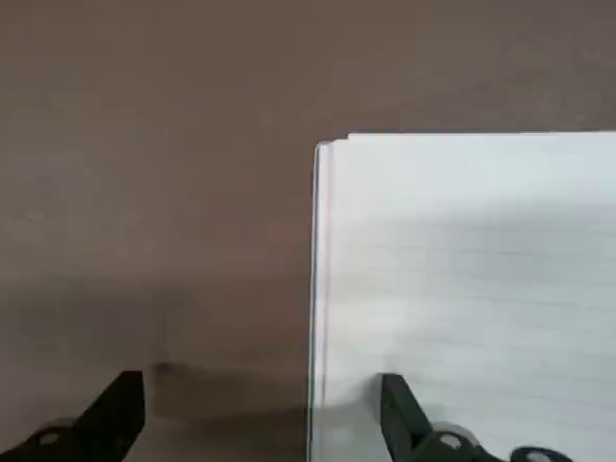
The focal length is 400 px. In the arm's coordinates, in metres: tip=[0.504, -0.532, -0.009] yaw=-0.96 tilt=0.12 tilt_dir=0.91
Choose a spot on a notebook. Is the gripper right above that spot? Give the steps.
Notebook: at (464, 247)
Going straight down, the gripper lands at: (264, 378)
Offset right in the image ≈ 0.072 m
Offset up in the image ≈ 0.050 m
Image right, in the arm's axes = (cos(yaw), sin(yaw)) = (cos(-0.96), sin(-0.96)) = (0.574, -0.819)
Image up, in the arm's axes = (-sin(yaw), cos(yaw)) = (0.819, 0.574)
Move = offset right × image right + offset up × image up = 0.072 × (0.574, -0.819) + 0.050 × (0.819, 0.574) = (0.082, -0.030) m
New position = tip + move = (0.504, -0.532) + (0.082, -0.030) = (0.586, -0.562) m
Distance to move = √(0.082² + (-0.030)²) = 0.087 m
Lined up (within 0.02 m)? 0.087 ≥ 0.02, so no
